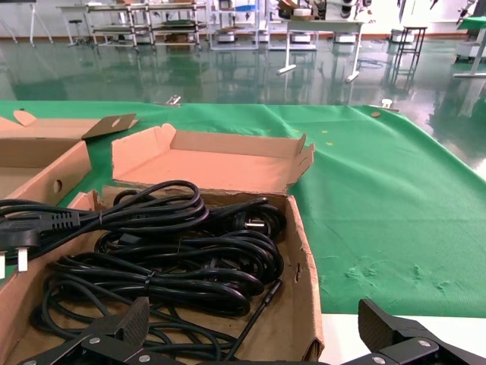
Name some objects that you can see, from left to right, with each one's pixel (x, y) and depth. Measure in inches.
- cardboard box: [42, 160]; 18.7 in
- black power cable: [42, 228]; 9.7 in
- cardboard box: [174, 38]; 187.5 in
- cardboard box: [228, 169]; 18.3 in
- white table: [303, 26]; 112.9 in
- white table: [343, 344]; 9.2 in
- green tablecloth: [390, 217]; 14.4 in
- black stool: [416, 51]; 154.6 in

